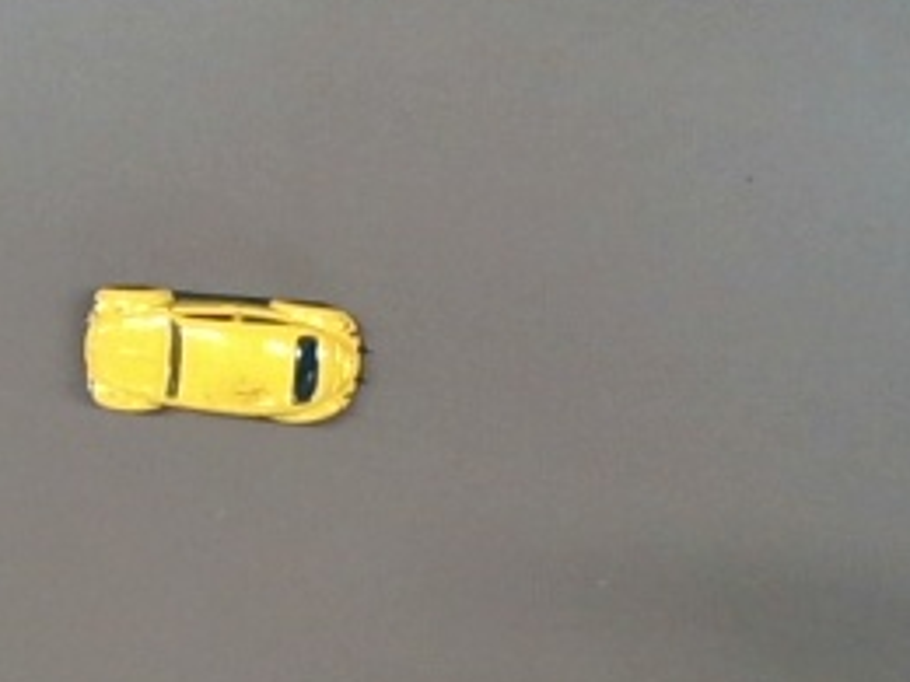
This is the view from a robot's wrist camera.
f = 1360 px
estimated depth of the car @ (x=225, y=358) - 0.50 m
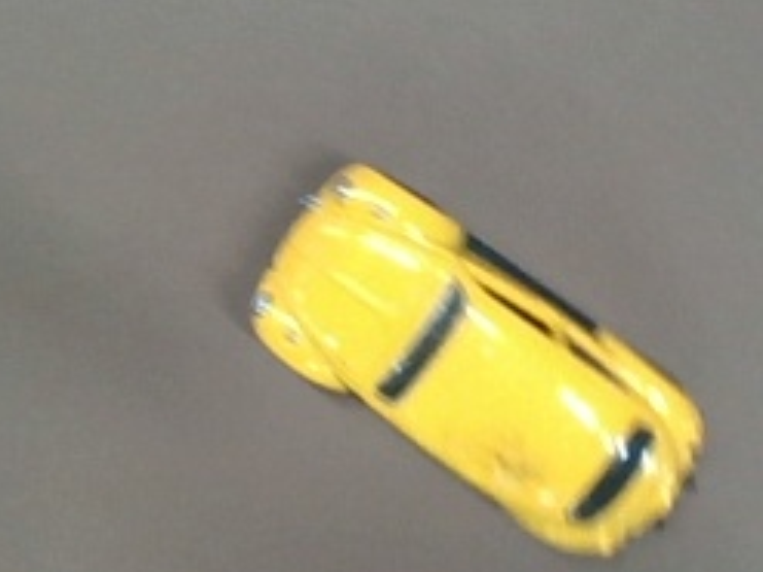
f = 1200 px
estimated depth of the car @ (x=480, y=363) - 0.25 m
